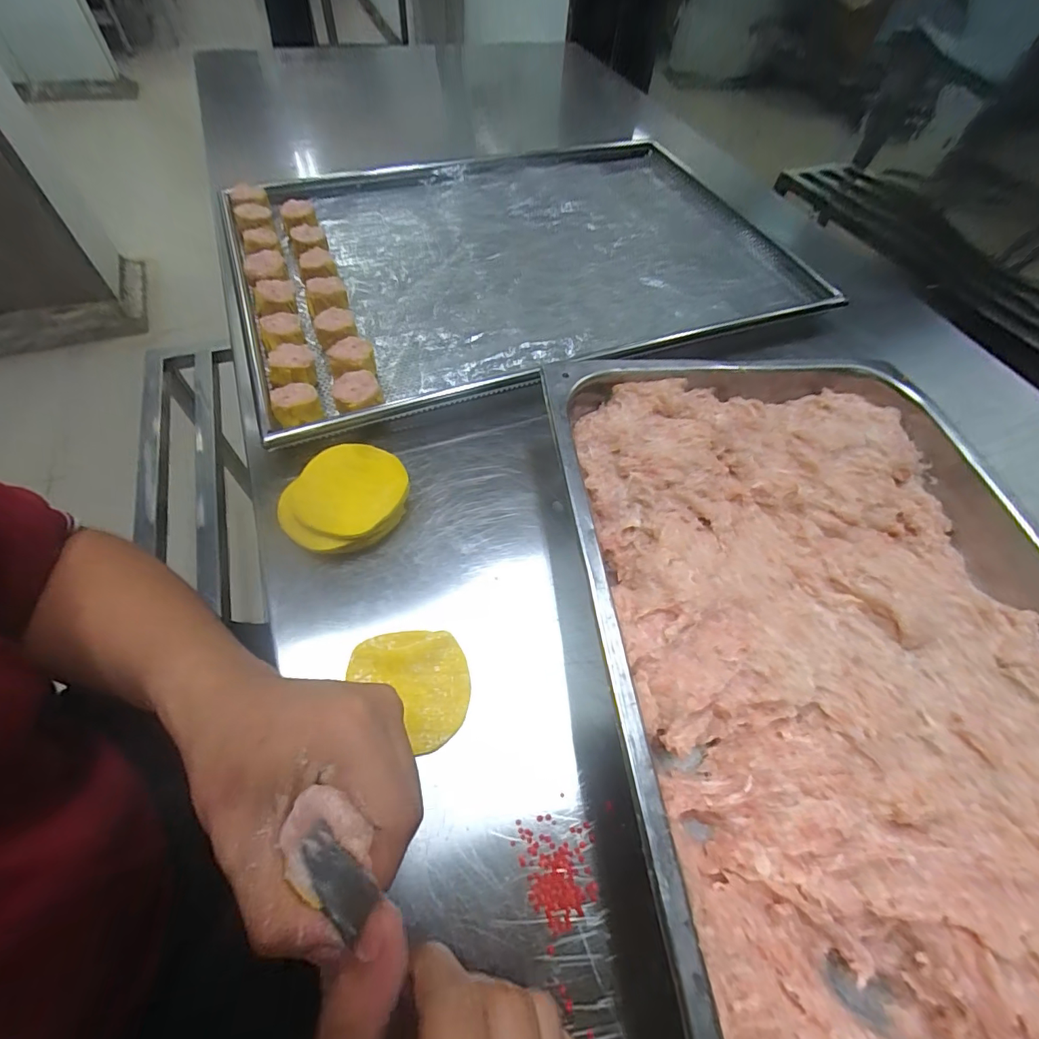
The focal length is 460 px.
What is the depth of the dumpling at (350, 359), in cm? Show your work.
Edge pixels: (325, 356), (374, 356)
Actual size ≈ 4.4 cm
Apparent size = 374 − 325 = 49 px
Distance from the camera = focal length × actual size ÷ apparent size = 460 × 4.4 ÷ 49 = 41.3 cm
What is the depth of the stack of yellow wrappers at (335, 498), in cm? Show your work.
Edge pixels: (279, 498), (407, 498)
Actual size ≈ 9.6 cm
Apparent size = 407 − 279 = 128 px
Distance from the camera = focal length × actual size ÷ apparent size = 460 × 9.6 ÷ 128 = 34.5 cm
